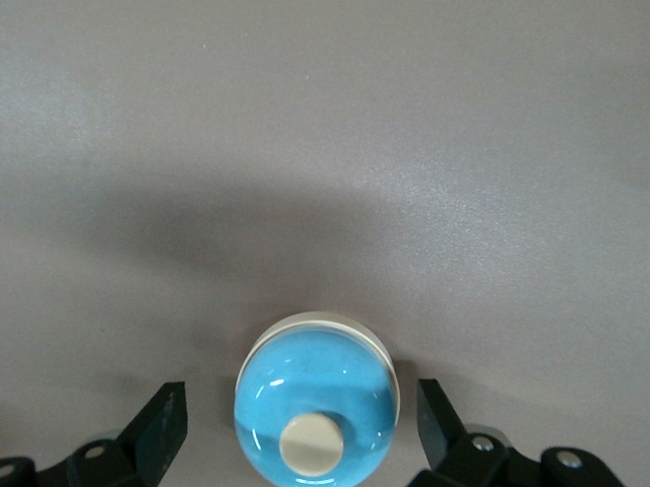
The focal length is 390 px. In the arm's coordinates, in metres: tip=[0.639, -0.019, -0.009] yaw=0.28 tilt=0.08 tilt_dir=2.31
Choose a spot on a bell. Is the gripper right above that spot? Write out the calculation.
Bell: pixel (316, 406)
Spot straight below the gripper: (301, 388)
Error right in the picture ≈ 0.009 m
Error up in the picture ≈ 0.010 m (measured parallel to the ground, though from here the point appears below the landing spot)
Picture right, in the arm's axes = (cos(yaw), sin(yaw)) = (cos(0.28), sin(0.28)) = (0.961, 0.276)
Picture up, in the arm's axes = (-sin(yaw), cos(yaw)) = (-0.276, 0.961)
Move = error right × picture right + error up × picture up = 0.009 × (0.961, 0.276) + 0.010 × (-0.276, 0.961) = (0.006, 0.012) m
New position = tip + move = (0.639, -0.019) + (0.006, 0.012) = (0.645, -0.007) m
Length of the move = √(0.006² + 0.012²) = 0.013 m
Lined up (within 0.02 m)? 0.013 < 0.02, so yes
